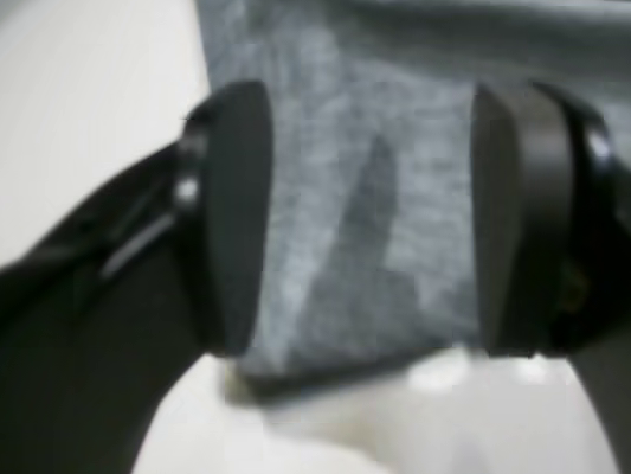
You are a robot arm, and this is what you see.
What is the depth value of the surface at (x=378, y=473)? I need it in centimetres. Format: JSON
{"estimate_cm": 18.1}
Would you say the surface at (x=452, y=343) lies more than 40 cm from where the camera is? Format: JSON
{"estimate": false}
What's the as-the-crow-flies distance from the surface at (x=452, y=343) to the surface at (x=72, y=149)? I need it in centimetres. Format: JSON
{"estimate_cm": 20.3}
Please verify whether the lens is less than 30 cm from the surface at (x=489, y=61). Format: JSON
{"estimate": true}
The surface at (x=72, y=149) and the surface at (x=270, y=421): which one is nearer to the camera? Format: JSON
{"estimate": "surface at (x=270, y=421)"}
